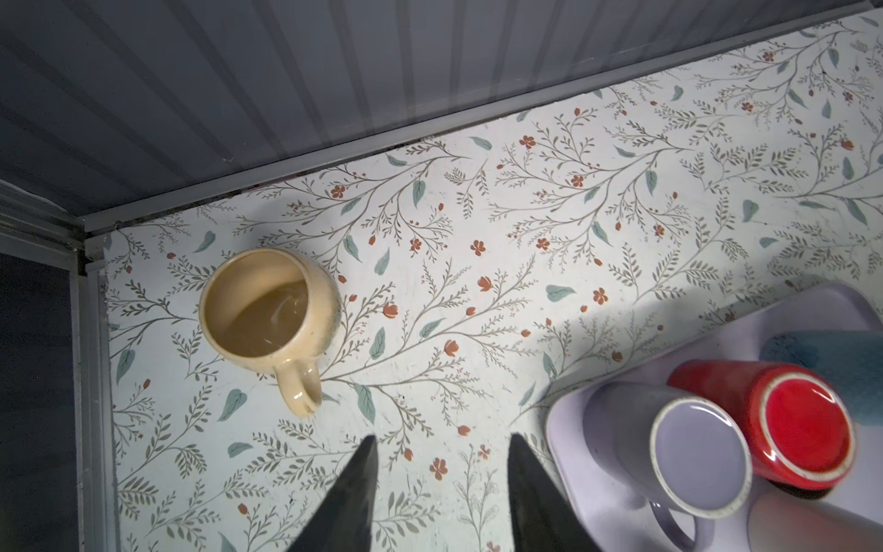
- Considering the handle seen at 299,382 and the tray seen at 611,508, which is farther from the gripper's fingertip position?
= tray
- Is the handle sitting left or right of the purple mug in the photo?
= left
